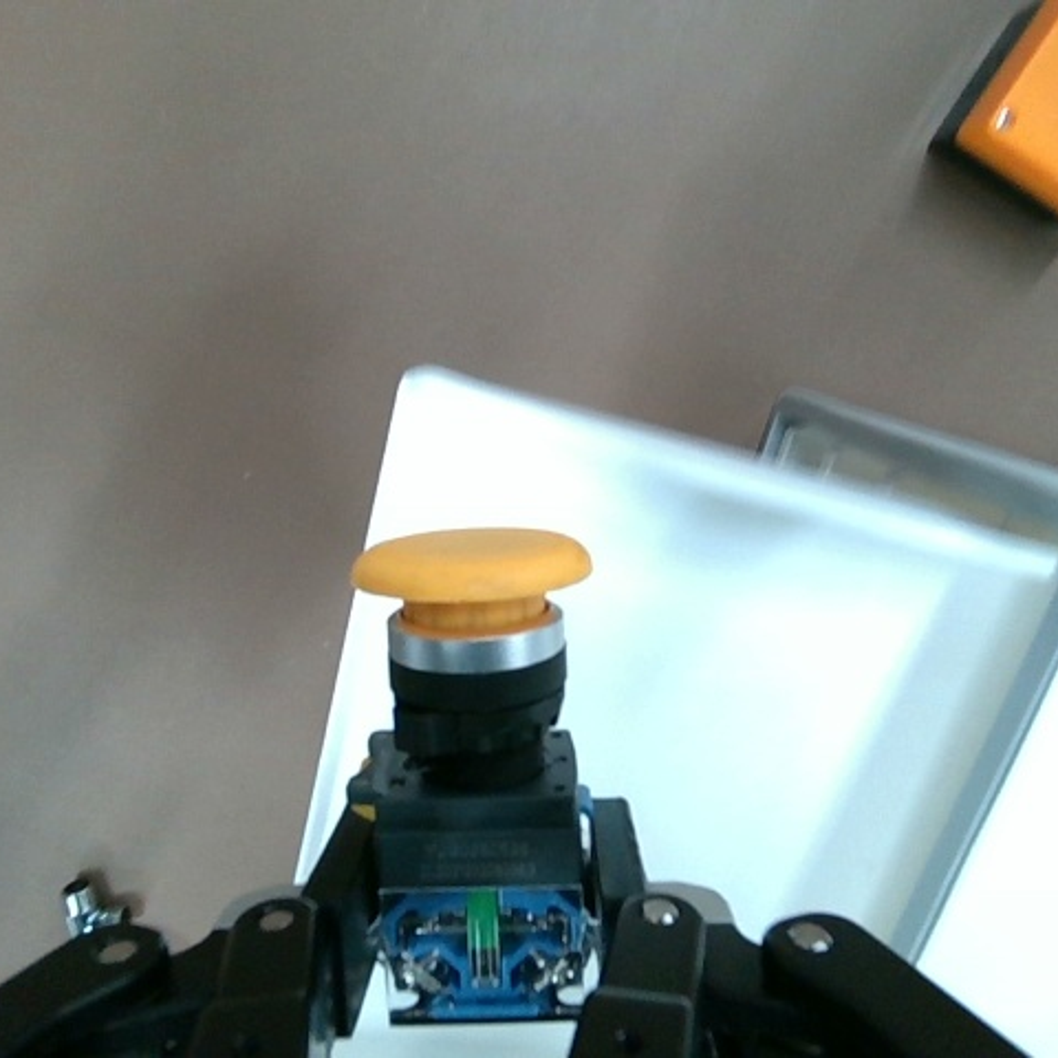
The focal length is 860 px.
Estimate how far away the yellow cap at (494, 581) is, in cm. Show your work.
Actual size ≈ 3.7 cm
Endpoints: (353, 581), (574, 581)
Apparent size = 574 - 353 = 221 px
Distance from the camera = focal length × actual size / apparent size = 860 × 3.7 / 221 = 14.4 cm
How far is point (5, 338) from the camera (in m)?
0.466
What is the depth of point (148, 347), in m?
0.466
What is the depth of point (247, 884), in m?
0.575
